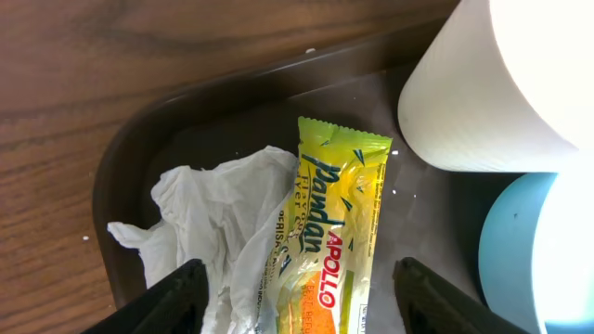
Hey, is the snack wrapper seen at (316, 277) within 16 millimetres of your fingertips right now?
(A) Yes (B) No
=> B
